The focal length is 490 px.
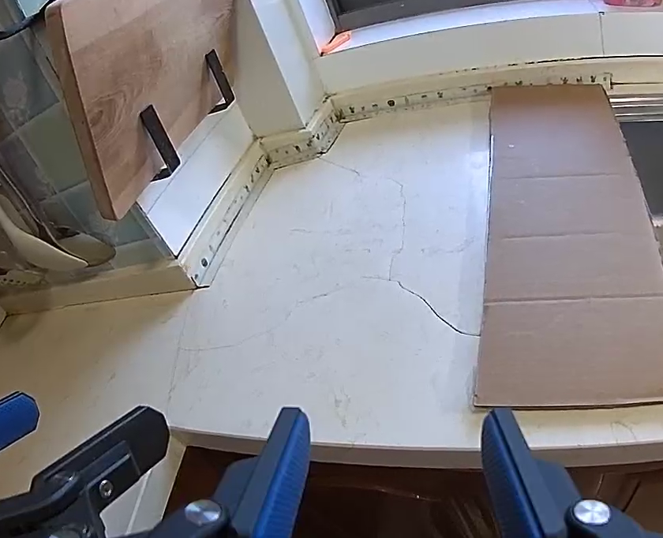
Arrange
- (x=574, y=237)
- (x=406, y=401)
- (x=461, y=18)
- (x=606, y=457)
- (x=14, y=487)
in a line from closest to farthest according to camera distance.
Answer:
(x=606, y=457), (x=406, y=401), (x=574, y=237), (x=14, y=487), (x=461, y=18)

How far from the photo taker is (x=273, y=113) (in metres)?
0.698

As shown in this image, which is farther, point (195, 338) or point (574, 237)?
point (195, 338)

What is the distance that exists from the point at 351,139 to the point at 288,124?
0.098 metres

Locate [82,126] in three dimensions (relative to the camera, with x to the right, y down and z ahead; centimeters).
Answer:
(-22.2, -12.6, 37.4)

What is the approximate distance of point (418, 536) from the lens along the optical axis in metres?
0.594

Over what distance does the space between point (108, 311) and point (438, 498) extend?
487 millimetres

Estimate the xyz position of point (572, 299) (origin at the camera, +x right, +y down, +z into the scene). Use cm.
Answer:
(19.7, 2.4, 36.2)

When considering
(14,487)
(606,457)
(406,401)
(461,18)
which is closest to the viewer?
(606,457)

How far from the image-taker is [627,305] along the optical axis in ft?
1.104

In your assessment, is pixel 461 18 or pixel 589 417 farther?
pixel 461 18

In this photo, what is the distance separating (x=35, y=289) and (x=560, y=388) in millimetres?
751

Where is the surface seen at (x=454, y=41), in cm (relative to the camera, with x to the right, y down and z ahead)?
(17.2, -34.1, 64.6)

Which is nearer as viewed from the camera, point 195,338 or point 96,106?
point 96,106

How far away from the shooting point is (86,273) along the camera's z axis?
24.48 inches

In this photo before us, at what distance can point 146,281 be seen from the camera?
0.593 meters

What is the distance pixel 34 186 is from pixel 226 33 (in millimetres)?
310

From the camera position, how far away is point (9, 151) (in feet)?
1.568

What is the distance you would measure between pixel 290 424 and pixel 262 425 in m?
0.305

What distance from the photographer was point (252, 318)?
501mm

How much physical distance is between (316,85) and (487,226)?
0.406 metres

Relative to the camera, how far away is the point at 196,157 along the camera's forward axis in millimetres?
612

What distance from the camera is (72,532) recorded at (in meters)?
0.074
